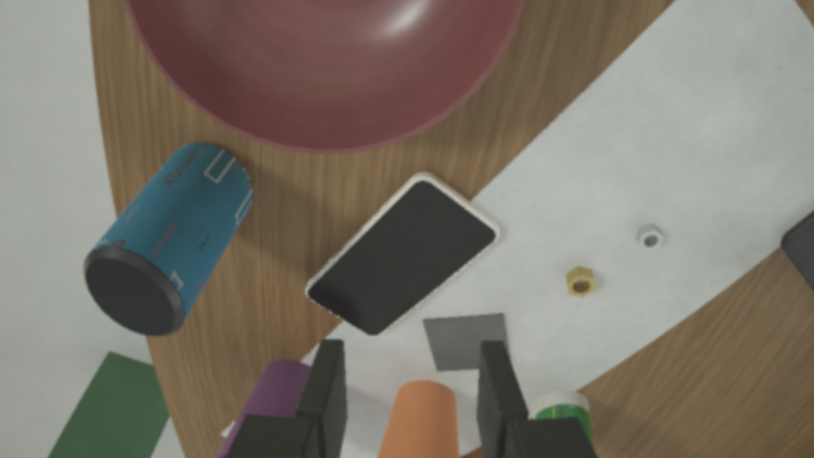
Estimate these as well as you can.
Relative to the gripper, how far over to the left or right is the phone @ 402,255, in inches? Tell me briefly.
It's 0.3 inches left.
Relative to the gripper, how far over to the left or right is the can @ 170,240, in inches? Tell me briefly.
It's 5.1 inches left.
Relative to the gripper, how far over to the left or right is the nut @ 581,287, in inches? Tell me briefly.
It's 4.7 inches right.
